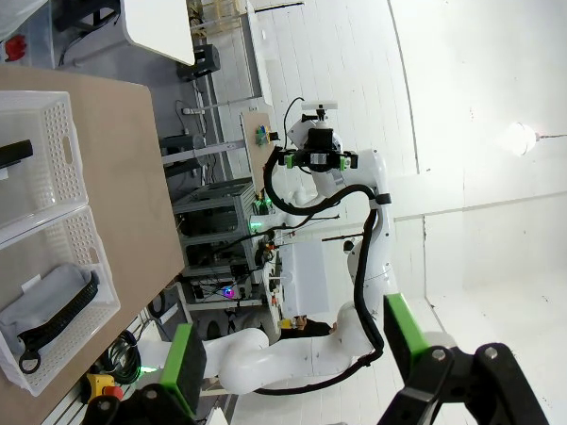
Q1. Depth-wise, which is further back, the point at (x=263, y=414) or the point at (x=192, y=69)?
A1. The point at (x=192, y=69).

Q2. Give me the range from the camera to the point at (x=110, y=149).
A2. Approximately 0.76 meters.

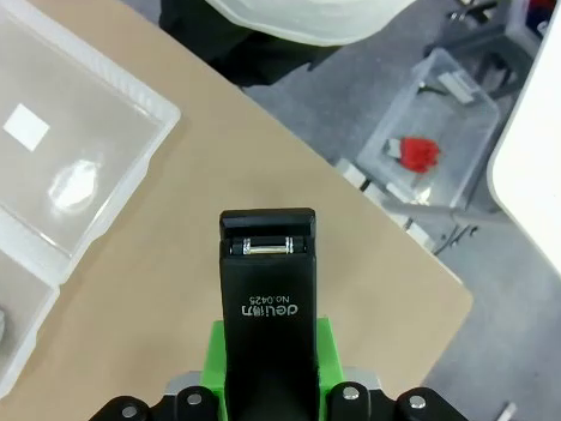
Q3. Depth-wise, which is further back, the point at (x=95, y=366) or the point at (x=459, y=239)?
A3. The point at (x=459, y=239).

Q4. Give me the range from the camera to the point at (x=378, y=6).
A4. Approximately 0.51 meters.

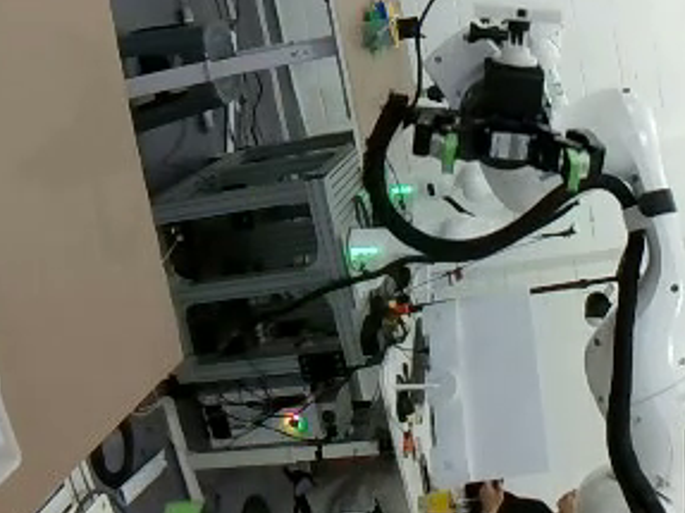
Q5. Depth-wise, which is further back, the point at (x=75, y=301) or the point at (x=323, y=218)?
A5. The point at (x=323, y=218).

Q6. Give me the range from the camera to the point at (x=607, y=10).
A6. Approximately 3.95 meters.

